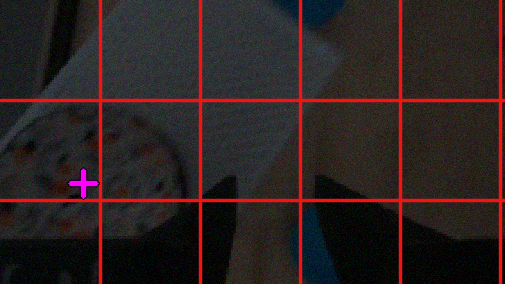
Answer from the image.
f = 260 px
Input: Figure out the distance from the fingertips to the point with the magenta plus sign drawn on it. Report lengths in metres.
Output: about 0.168 meters
